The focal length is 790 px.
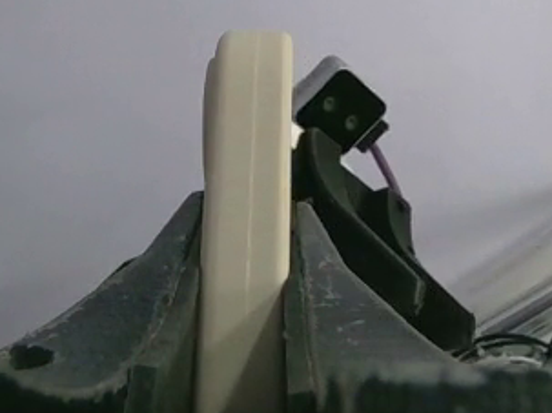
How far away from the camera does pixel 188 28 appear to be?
2.746 ft

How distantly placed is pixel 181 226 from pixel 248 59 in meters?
0.028

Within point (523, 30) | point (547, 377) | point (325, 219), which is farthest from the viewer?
point (523, 30)

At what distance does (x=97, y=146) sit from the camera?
840 millimetres

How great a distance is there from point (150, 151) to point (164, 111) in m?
0.046

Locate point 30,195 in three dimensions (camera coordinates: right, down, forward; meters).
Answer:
(-0.259, -0.013, 0.838)

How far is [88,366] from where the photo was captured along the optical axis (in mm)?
74

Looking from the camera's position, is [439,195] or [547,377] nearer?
[547,377]

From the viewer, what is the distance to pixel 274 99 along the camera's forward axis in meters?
0.119

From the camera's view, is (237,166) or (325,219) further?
(325,219)

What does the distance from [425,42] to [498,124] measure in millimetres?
135

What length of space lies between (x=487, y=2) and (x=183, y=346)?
2.920 ft

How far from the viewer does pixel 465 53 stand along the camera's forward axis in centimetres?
90.6

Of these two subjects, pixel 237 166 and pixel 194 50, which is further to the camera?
pixel 194 50

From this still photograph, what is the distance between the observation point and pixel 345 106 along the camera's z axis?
434 millimetres

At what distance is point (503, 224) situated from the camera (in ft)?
3.136

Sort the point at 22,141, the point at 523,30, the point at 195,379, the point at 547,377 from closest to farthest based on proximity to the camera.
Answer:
the point at 547,377 → the point at 195,379 → the point at 22,141 → the point at 523,30

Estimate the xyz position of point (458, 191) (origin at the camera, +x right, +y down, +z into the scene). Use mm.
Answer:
(216, -19, 935)

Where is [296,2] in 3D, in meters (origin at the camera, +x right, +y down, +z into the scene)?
(0.022, -0.227, 0.855)

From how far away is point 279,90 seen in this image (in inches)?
4.70

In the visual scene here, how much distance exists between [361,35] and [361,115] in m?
0.463

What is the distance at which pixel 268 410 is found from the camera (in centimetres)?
10.2

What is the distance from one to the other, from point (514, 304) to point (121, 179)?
0.453m
